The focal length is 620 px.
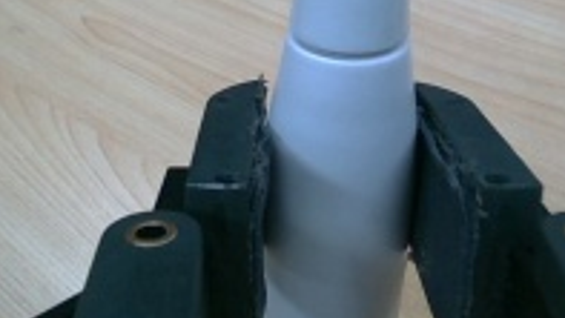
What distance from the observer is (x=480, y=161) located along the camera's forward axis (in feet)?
0.261

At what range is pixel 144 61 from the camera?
0.316 metres

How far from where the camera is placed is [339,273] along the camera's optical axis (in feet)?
0.317

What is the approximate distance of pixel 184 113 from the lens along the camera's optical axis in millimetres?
294

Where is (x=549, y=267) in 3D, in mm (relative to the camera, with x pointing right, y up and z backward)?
(29, -12, -69)

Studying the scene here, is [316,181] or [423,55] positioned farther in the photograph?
[423,55]

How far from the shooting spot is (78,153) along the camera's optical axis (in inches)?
11.25

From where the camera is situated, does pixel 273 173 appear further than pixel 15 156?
No

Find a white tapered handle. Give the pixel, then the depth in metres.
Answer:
(348, 21), 0.081 metres

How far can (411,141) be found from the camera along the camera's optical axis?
0.302ft

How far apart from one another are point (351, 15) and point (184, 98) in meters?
0.225

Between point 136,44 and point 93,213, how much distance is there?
0.102 m

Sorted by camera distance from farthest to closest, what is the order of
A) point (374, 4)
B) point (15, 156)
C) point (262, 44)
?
point (262, 44) → point (15, 156) → point (374, 4)

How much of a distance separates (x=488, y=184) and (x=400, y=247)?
0.088 ft

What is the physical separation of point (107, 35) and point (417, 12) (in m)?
0.165

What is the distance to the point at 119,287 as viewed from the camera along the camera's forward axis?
64mm

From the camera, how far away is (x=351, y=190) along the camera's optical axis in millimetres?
90

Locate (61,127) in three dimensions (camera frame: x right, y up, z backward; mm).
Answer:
(-106, 15, -296)
